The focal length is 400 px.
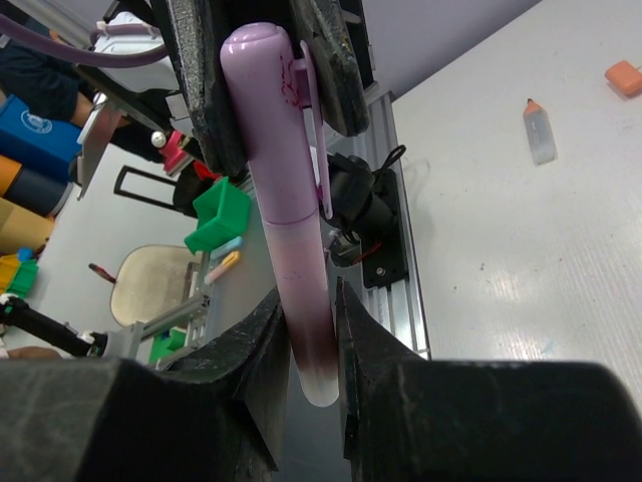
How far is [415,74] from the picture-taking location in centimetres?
72.2

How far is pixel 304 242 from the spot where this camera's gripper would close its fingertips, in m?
0.054

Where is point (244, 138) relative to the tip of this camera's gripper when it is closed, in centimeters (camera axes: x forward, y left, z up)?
(-6.9, 1.2, 3.9)

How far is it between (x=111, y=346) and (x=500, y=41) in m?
1.128

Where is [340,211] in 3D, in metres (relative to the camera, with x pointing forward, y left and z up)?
(0.498, -0.015, 0.035)

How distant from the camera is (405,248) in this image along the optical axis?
1.818 feet

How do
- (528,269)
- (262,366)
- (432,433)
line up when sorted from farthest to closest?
(528,269) > (262,366) > (432,433)

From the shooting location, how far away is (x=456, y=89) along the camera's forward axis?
2.077 feet

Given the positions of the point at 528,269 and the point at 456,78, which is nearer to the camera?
the point at 528,269

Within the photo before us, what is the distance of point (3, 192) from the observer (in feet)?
7.100

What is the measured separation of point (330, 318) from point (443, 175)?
1.681ft

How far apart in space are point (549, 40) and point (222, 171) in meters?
0.632

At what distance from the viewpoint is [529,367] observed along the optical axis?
0.034 m

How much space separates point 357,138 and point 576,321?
507 mm

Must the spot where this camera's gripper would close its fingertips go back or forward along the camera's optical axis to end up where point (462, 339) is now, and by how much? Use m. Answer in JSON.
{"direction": "forward", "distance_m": 0.298}

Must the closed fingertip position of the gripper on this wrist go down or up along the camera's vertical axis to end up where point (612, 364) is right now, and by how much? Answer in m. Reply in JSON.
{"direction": "down", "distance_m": 0.092}

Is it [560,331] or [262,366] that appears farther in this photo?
[560,331]

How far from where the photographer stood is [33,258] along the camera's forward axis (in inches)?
83.87

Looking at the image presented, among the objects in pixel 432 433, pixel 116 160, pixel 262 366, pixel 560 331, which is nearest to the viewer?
pixel 432 433

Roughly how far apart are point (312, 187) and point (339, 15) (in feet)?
0.119

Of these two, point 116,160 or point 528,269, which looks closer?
point 528,269

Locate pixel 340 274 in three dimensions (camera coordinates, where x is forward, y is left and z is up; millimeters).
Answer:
(633, -19, -57)

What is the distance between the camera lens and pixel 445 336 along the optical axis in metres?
0.463

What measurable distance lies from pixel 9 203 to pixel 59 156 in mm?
377

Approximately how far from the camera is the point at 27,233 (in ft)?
6.945

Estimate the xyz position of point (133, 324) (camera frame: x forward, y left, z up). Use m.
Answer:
(1.028, 0.512, -0.225)

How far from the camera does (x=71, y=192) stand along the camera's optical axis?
94.15 inches
